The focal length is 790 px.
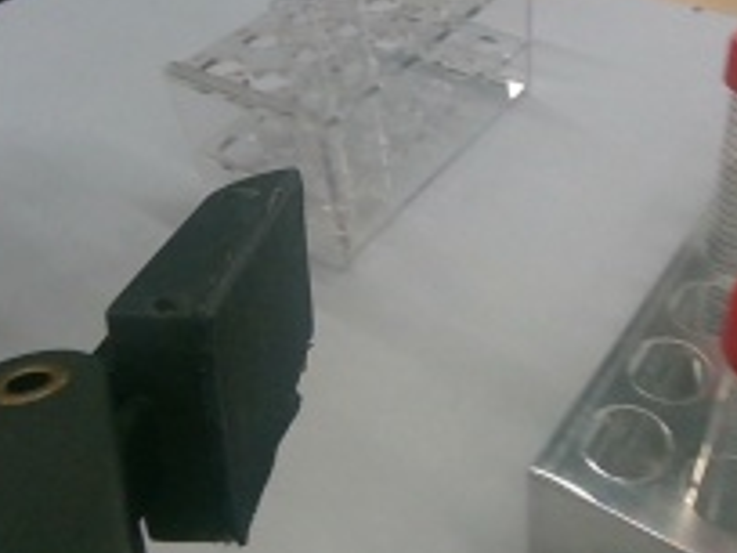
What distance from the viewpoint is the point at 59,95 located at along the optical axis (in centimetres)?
45.6

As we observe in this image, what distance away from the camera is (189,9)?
0.517 meters

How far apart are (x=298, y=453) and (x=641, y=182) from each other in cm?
19.1

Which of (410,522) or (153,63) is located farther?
(153,63)

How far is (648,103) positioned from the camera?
38.4 cm

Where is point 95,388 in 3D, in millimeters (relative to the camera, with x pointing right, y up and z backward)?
(-22, -9, -69)

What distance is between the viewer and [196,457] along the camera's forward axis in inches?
2.99

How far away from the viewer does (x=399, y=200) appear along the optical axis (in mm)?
342

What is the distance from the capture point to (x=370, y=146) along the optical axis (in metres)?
0.314

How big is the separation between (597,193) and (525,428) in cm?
12.7

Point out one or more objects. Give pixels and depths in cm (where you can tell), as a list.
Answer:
- clear acrylic rack [384,70]
- metal rack [619,464]: 16.7 cm

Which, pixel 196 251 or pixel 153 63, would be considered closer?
pixel 196 251

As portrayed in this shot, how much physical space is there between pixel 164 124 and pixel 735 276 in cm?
31.2

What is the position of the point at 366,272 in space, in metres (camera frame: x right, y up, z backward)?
(0.001, 0.002, -0.324)

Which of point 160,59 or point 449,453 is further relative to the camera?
point 160,59

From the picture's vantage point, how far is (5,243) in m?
0.368

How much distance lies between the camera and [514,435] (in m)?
0.260

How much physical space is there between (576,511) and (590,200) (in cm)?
19.5
